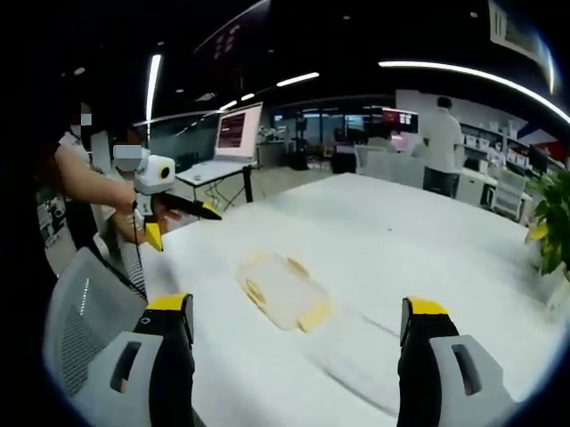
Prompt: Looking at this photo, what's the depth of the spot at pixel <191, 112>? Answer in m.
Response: around 4.40 metres

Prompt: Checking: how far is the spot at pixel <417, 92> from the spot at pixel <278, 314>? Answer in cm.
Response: around 597 centimetres

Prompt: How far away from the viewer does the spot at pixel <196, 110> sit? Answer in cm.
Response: around 447 centimetres

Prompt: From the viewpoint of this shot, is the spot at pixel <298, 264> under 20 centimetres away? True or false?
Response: false

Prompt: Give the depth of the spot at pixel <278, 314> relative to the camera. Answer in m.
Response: around 0.27 metres

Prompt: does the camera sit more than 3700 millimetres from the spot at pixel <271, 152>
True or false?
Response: true

